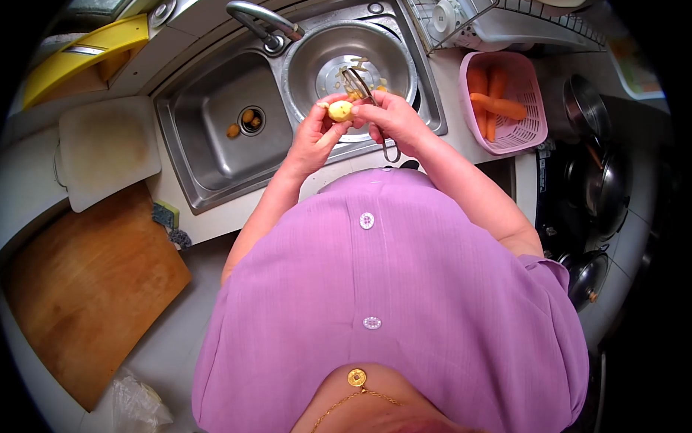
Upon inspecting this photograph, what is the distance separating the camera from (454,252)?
16.2 centimetres

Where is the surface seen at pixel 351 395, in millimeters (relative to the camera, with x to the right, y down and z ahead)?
(5, 131, 130)

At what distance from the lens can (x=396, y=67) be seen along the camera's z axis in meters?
0.49

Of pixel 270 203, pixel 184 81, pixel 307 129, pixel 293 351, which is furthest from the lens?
pixel 184 81

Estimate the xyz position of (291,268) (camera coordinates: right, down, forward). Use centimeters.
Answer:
(-5.2, 4.9, 20.7)

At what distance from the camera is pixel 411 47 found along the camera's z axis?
433 mm

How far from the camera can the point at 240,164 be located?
27.98 inches

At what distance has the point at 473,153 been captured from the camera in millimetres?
504

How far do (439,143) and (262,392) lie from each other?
34.3cm

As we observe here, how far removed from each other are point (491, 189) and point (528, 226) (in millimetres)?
84

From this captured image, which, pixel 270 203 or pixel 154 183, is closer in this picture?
pixel 270 203

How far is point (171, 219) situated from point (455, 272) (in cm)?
75.8

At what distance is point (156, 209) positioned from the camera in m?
0.55

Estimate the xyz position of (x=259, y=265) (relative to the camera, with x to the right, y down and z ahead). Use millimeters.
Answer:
(-85, 47, 207)

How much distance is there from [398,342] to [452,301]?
53 mm

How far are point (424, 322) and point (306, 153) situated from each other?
254 millimetres

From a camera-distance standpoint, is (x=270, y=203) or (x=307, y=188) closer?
(x=270, y=203)

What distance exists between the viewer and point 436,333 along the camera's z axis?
151 millimetres

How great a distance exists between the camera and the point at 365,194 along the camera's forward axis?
0.696ft

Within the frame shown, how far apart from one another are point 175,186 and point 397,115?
25.39 inches

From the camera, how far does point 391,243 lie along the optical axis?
0.641ft

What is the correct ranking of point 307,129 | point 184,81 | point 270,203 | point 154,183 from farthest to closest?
1. point 154,183
2. point 184,81
3. point 270,203
4. point 307,129
